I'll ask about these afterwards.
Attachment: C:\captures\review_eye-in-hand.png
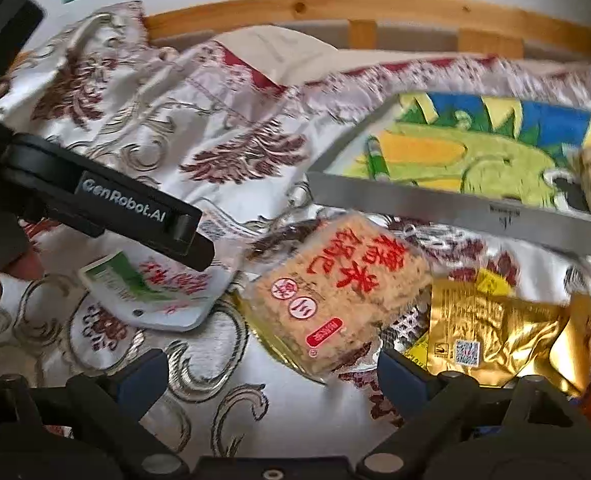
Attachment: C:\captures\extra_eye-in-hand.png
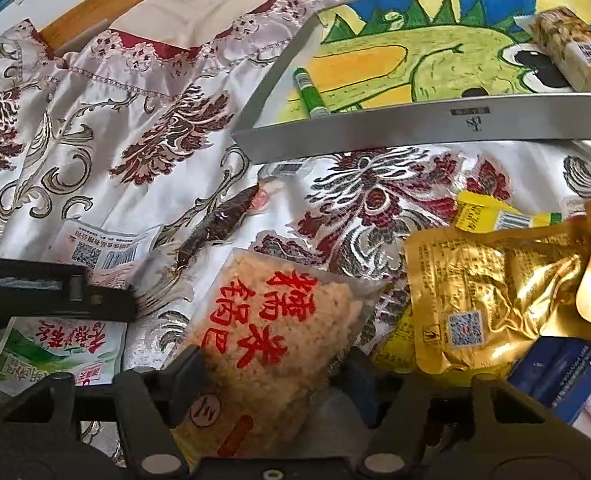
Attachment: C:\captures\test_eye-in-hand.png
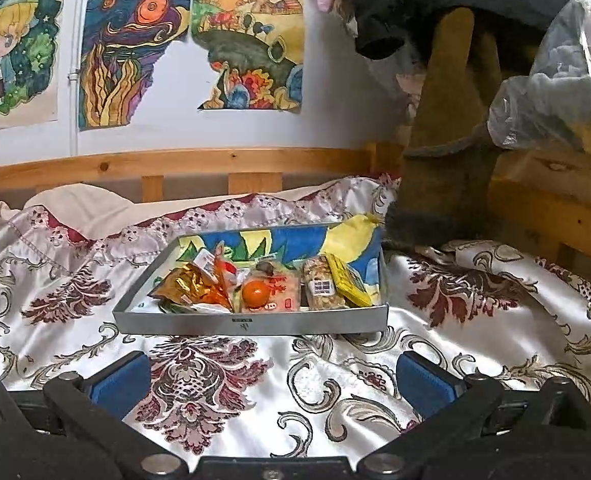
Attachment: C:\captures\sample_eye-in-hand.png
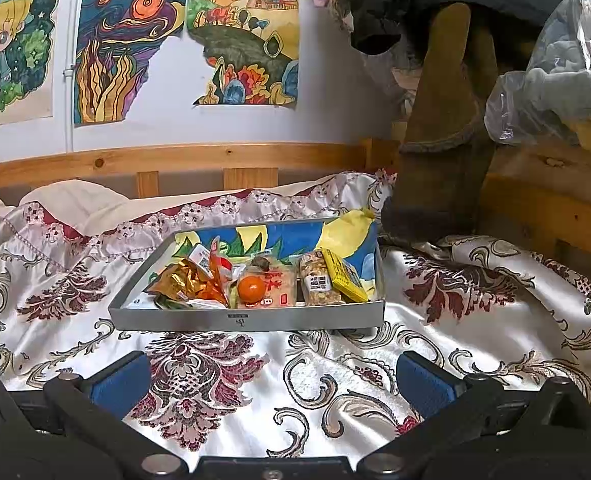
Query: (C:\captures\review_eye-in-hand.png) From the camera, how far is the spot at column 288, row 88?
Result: It's about 58.3 cm away.
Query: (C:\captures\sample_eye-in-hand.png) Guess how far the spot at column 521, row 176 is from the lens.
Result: 48.3 cm or so.
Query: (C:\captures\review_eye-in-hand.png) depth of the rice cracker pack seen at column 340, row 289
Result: About 21.9 cm.
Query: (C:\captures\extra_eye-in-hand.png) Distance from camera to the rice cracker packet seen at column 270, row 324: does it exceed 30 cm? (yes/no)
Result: no
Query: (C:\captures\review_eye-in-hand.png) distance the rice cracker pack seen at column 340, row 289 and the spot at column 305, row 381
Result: 5.7 cm
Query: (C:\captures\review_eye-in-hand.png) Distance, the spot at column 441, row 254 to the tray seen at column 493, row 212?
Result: Around 5.9 cm.
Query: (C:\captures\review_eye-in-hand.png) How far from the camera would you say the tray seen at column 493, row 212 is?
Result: It's roughly 25.7 cm from the lens.
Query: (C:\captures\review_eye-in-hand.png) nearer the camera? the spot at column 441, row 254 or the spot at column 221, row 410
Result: The spot at column 221, row 410 is closer to the camera.
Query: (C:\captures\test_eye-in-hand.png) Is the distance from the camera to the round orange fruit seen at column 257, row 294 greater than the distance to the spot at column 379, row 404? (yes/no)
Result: yes
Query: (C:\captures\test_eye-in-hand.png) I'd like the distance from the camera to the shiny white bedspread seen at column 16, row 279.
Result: About 50.2 cm from the camera.
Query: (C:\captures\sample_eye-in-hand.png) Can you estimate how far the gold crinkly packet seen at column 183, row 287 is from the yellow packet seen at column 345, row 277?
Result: Close to 20.5 cm.
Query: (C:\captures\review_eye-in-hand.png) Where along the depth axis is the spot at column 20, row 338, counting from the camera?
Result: Around 20.3 cm.
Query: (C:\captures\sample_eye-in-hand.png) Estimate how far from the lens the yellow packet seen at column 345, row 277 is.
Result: Depth: 45.3 cm.
